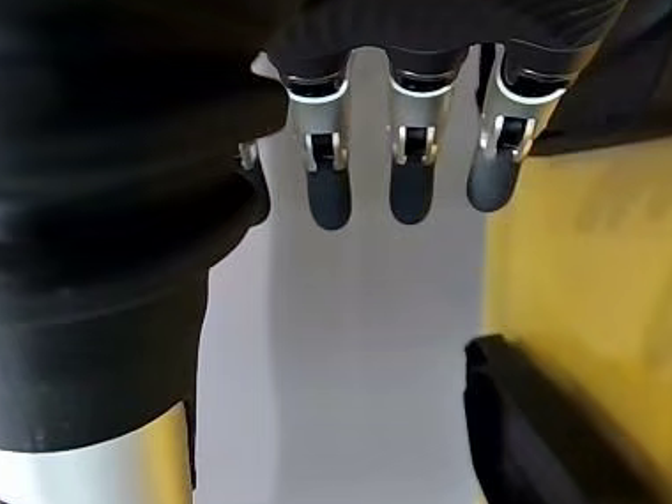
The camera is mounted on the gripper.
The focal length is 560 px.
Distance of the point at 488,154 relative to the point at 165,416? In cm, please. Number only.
11.6
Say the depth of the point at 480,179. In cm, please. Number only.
16.5
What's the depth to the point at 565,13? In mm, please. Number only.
83
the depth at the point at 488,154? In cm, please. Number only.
15.6
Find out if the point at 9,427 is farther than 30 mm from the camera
Yes
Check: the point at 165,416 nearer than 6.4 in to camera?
Yes
